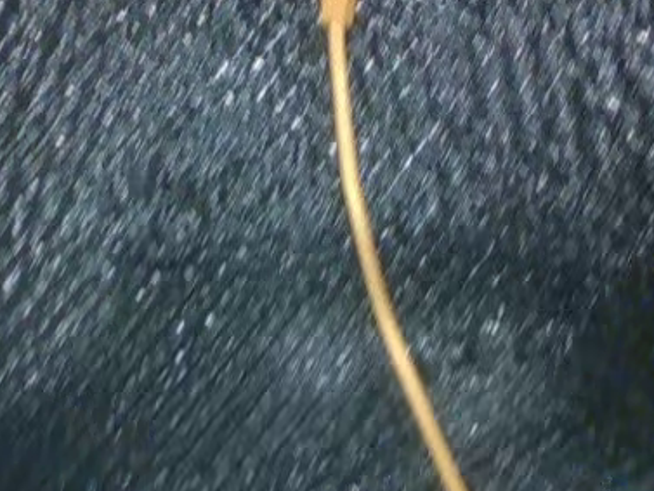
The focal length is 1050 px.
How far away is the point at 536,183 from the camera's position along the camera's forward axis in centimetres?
41.5

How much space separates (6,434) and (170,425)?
62 millimetres

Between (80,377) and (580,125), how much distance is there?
0.709ft

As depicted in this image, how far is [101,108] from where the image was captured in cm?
41.2

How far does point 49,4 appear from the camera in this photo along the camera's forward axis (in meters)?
0.42

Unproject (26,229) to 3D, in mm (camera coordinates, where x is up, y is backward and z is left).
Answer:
(6, -404, 116)

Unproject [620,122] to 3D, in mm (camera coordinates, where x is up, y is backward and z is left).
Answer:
(48, -419, -114)

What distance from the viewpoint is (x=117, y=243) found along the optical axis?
40.5cm

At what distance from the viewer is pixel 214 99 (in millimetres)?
415

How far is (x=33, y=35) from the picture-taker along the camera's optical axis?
1.358 feet

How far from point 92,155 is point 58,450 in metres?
0.11

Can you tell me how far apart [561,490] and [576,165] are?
0.406 ft

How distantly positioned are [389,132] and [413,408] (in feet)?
0.35

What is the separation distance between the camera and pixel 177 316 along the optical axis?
402mm

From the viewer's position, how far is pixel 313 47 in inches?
16.48

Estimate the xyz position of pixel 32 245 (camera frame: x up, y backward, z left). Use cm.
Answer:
(0.0, -40.4, 11.4)

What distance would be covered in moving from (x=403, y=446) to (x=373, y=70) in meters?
0.15

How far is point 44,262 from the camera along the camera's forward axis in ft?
1.32
